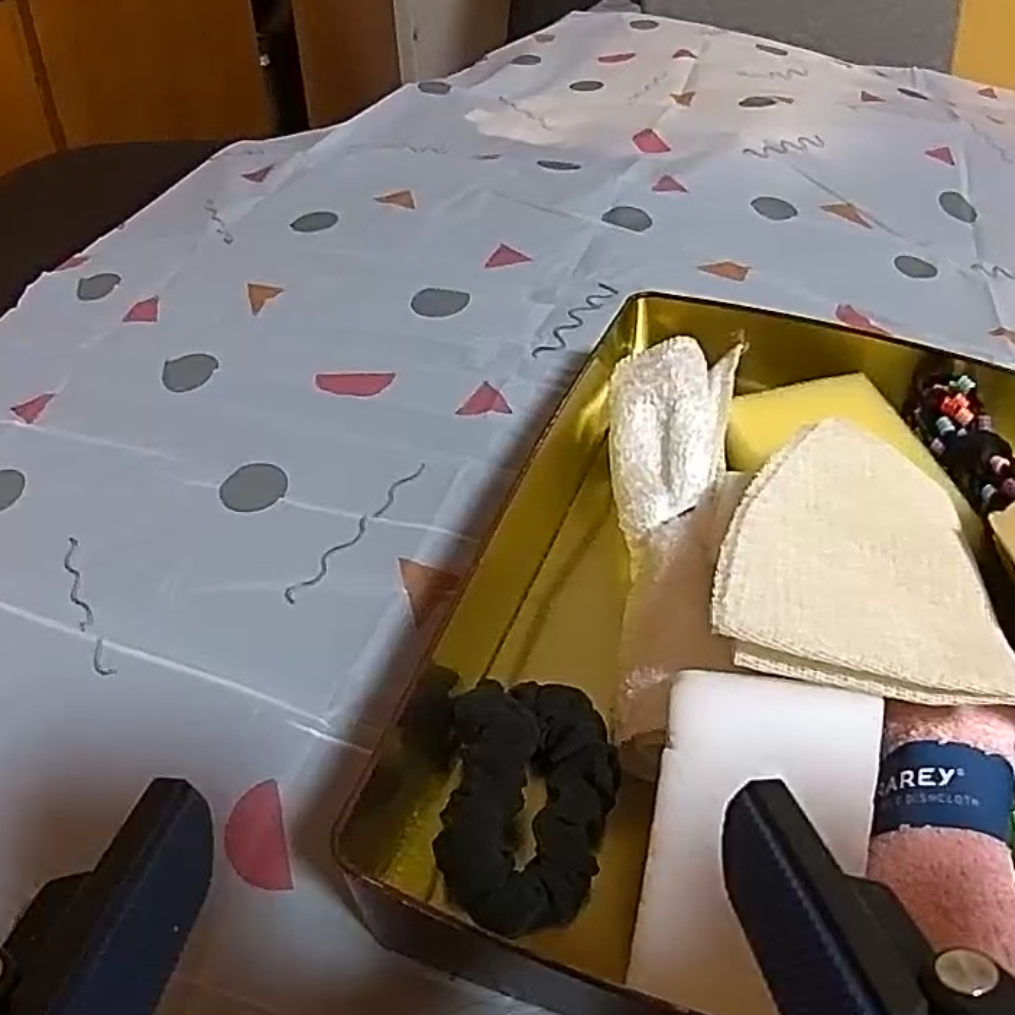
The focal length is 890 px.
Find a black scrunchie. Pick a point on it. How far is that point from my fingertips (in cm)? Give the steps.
Where the fingertips would meet: at (462, 782), depth: about 13.1 cm
Black scrunchie: at (521, 730), depth: about 24.8 cm
Forward = object depth - fingertip depth = 24.8 - 13.1 = 11.7 cm
Right of the fingertips: about 1.6 cm
Down from the fingertips: about 1.6 cm
Distance = sqrt(forward^2 + right^2 + down^2) = sqrt(11.7^2 + 1.6^2 + 1.6^2) = 11.9 cm
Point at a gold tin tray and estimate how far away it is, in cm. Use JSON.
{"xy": [537, 613], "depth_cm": 32.0}
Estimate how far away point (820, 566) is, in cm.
23.3
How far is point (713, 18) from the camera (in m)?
0.91
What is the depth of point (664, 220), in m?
0.51
